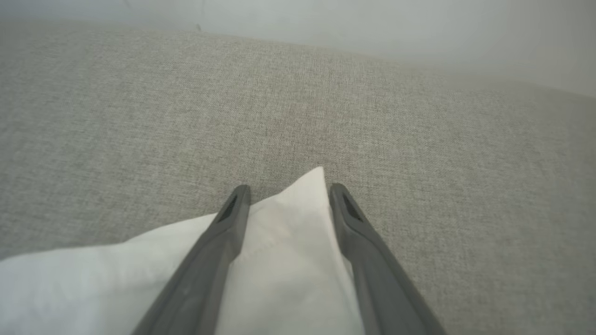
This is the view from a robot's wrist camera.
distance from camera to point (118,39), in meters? Depth: 0.138 meters.
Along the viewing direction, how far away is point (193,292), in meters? Looks like 0.061 meters.
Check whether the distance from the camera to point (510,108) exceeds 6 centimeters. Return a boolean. True
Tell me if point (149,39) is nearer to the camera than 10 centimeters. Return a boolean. False
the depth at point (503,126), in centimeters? Roughly 11.4 centimeters.
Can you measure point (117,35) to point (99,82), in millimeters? Around 45 millimeters, point to point.
